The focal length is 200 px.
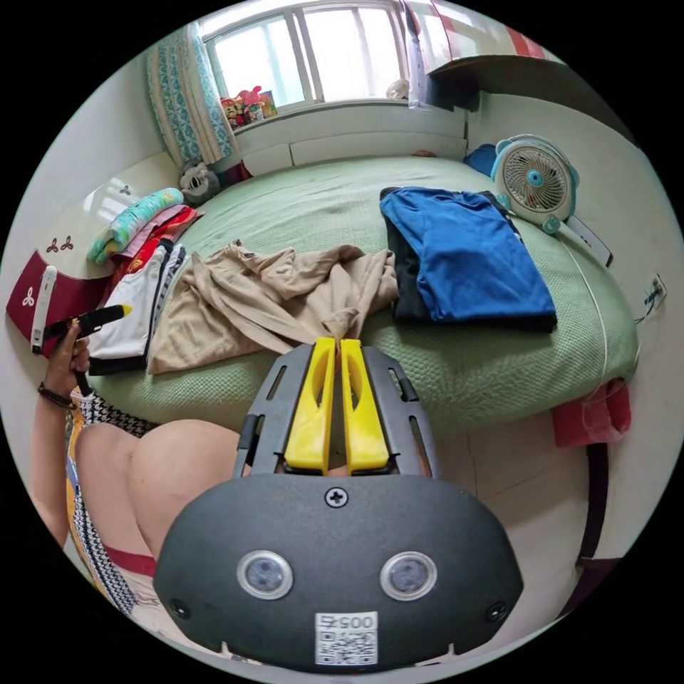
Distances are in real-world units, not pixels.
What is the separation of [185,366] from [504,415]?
61.4 centimetres

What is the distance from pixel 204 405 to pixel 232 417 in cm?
7.0

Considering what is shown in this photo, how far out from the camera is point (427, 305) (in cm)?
26.6

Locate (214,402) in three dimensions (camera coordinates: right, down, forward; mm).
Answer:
(-243, 104, 317)

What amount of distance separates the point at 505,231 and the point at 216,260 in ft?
2.436

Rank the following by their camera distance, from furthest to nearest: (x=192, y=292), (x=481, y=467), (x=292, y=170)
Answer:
(x=292, y=170)
(x=481, y=467)
(x=192, y=292)

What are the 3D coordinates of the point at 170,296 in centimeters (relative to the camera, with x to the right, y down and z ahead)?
(-53.3, -15.4, 46.3)

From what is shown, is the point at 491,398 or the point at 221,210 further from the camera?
the point at 221,210

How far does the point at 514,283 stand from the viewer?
0.837ft

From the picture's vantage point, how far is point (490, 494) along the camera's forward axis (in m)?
0.548

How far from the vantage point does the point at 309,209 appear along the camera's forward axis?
0.589 meters

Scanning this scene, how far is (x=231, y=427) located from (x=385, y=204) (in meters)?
0.568

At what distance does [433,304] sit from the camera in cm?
25.9

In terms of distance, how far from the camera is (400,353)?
11.28 inches

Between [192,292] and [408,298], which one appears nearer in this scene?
[408,298]

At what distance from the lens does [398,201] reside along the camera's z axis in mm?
349

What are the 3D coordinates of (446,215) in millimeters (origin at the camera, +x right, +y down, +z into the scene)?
(203, -261, 320)

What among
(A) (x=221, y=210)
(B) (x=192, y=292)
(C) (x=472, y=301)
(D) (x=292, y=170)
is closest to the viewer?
(C) (x=472, y=301)

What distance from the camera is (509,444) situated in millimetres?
627

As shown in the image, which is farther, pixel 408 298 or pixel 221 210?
pixel 221 210

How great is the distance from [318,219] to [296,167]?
1.274 meters

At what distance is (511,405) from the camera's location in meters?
0.258

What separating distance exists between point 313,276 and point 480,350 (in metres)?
0.308
